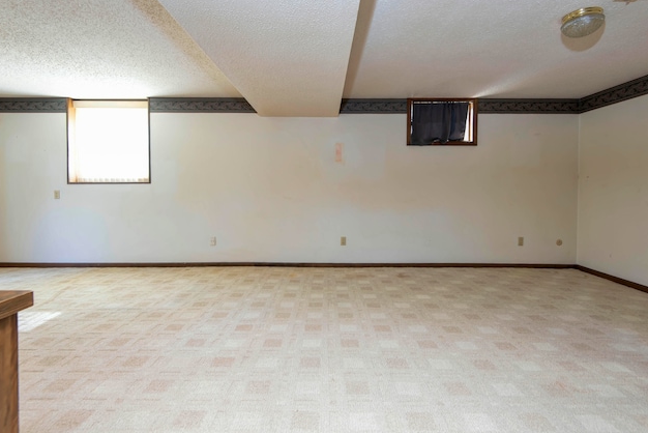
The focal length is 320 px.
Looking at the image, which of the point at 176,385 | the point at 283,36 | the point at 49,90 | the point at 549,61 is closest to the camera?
the point at 176,385

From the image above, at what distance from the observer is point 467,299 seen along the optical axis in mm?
3287

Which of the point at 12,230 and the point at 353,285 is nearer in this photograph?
the point at 353,285

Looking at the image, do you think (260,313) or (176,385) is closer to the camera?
(176,385)

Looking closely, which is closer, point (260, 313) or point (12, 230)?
point (260, 313)

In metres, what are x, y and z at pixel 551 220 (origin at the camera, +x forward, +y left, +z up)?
(4.66, -3.28, -0.05)

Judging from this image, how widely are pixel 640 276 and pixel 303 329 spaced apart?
3957 millimetres

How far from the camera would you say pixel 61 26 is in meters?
2.56

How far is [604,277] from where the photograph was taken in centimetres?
416

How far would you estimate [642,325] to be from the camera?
8.72ft

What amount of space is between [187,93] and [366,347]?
13.1ft

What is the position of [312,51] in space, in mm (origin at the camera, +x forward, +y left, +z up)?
(2415, 89, 1240)

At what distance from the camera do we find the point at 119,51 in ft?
9.88

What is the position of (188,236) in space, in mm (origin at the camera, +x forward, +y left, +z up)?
(4717, 1972, -293)

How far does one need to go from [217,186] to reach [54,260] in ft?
8.54

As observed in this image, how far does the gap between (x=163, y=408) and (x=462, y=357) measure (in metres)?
1.79

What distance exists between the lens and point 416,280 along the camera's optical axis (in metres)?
4.02

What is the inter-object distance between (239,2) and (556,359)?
2.94 meters

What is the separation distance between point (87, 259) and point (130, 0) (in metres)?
3.87

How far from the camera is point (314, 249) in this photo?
4.74m

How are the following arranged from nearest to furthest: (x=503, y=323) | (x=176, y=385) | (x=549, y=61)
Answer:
(x=176, y=385) → (x=503, y=323) → (x=549, y=61)

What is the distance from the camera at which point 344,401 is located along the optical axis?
1.70 m

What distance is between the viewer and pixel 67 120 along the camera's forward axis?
4568 millimetres
